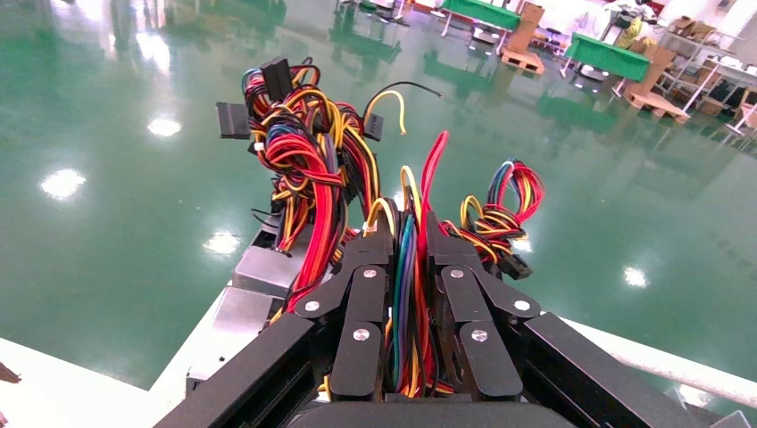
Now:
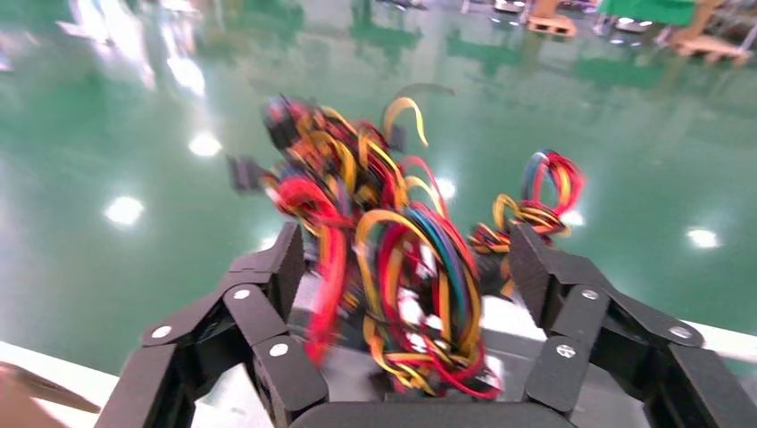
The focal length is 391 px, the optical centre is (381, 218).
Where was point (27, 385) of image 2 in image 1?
out of view
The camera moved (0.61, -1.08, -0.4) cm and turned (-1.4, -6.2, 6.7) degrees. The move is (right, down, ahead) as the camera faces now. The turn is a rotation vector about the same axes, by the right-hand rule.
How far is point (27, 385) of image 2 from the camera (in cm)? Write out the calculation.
Same point in image 1: out of view, so can't triangulate
Depth: about 27.1 cm
